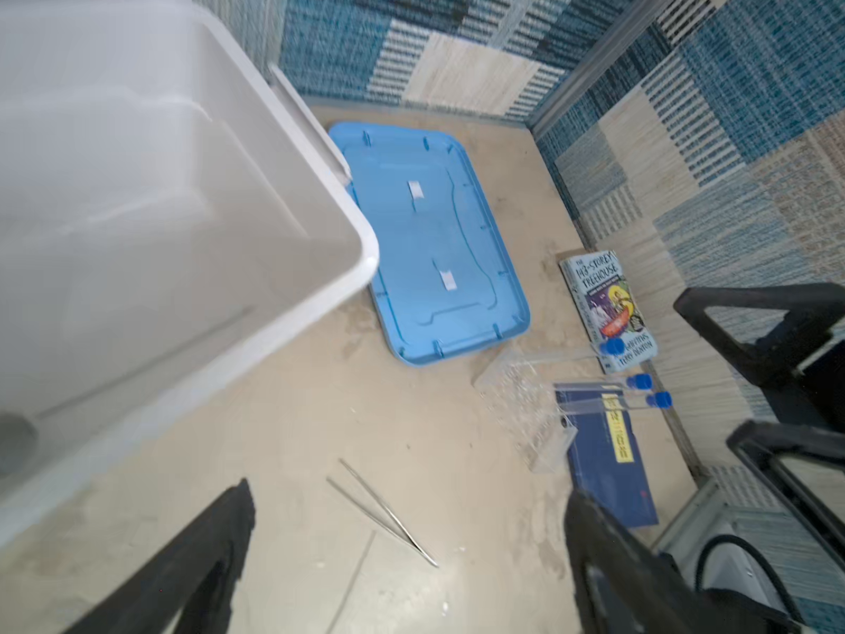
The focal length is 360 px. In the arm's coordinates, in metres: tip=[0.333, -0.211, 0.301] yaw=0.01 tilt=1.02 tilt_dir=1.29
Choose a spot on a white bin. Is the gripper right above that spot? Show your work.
White bin: pixel (144, 227)
Going straight down, the gripper lands at: (271, 511)
Offset right in the image ~ -0.157 m
Offset up in the image ~ 0.226 m
Image right, in the arm's axes = (cos(yaw), sin(yaw)) = (cos(0.01), sin(0.01)) = (1.000, 0.010)
Image up, in the arm's axes = (-sin(yaw), cos(yaw)) = (-0.010, 1.000)
Move = offset right * image right + offset up * image up = -0.157 * (1.000, 0.010) + 0.226 * (-0.010, 1.000) = (-0.159, 0.224) m
New position = tip + move = (0.333, -0.211) + (-0.159, 0.224) = (0.174, 0.013) m
Length of the move = sqrt((-0.159)**2 + 0.224**2) = 0.275 m
Lined up (within 0.02 m)? 0.275 >= 0.02, so no
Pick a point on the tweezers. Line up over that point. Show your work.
Tweezers: pixel (405, 538)
Going straight down, the gripper lands at: (271, 511)
Offset right in the image ~ 0.133 m
Offset up in the image ~ -0.023 m
Image right, in the arm's axes = (cos(yaw), sin(yaw)) = (cos(0.01), sin(0.01)) = (1.000, 0.010)
Image up, in the arm's axes = (-sin(yaw), cos(yaw)) = (-0.010, 1.000)
Move = offset right * image right + offset up * image up = 0.133 * (1.000, 0.010) + (-0.023) * (-0.010, 1.000) = (0.133, -0.022) m
New position = tip + move = (0.333, -0.211) + (0.133, -0.022) = (0.466, -0.233) m
Length of the move = sqrt(0.133**2 + (-0.022)**2) = 0.135 m
Lined up before the move (within 0.02 m)? 0.135 >= 0.02, so no
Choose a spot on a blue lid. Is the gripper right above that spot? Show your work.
Blue lid: pixel (451, 302)
Going straight down, the gripper lands at: (271, 511)
Offset right in the image ~ 0.192 m
Offset up in the image ~ 0.234 m
Image right, in the arm's axes = (cos(yaw), sin(yaw)) = (cos(0.01), sin(0.01)) = (1.000, 0.010)
Image up, in the arm's axes = (-sin(yaw), cos(yaw)) = (-0.010, 1.000)
Move = offset right * image right + offset up * image up = 0.192 * (1.000, 0.010) + 0.234 * (-0.010, 1.000) = (0.190, 0.236) m
New position = tip + move = (0.333, -0.211) + (0.190, 0.236) = (0.523, 0.025) m
Length of the move = sqrt(0.190**2 + 0.236**2) = 0.303 m
Lined up (within 0.02 m)? 0.303 >= 0.02, so no
